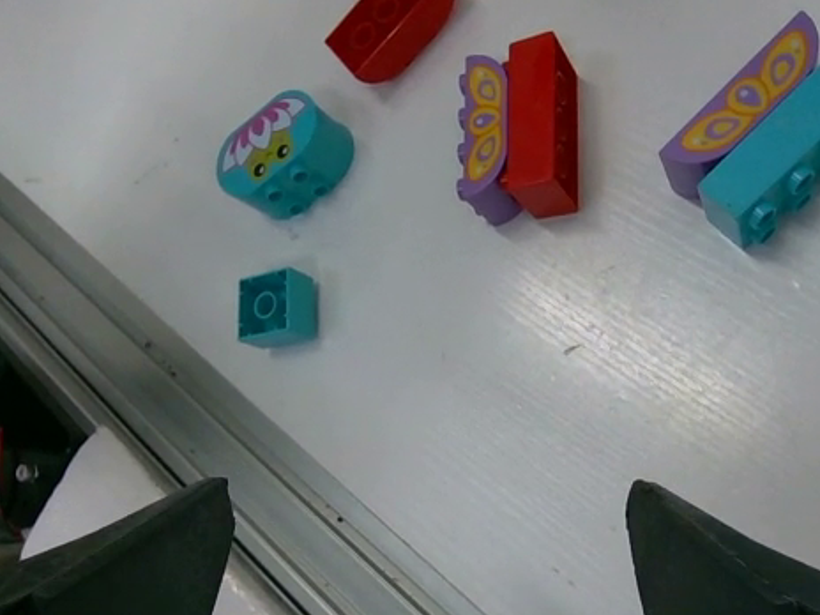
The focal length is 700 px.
Sweeping your gaze from the left side of the picture, which of the lego near (782, 64) or the purple brick near (483, 121) would you notice earlier?
the purple brick
Which side of the small teal brick near (801, 147) is the inner side, facing the purple brick near (483, 121), in the image, left or right?
left
Which side edge of the image, right or left, would the lego near (782, 64) reach if pushed sideways along the longest route out?
left
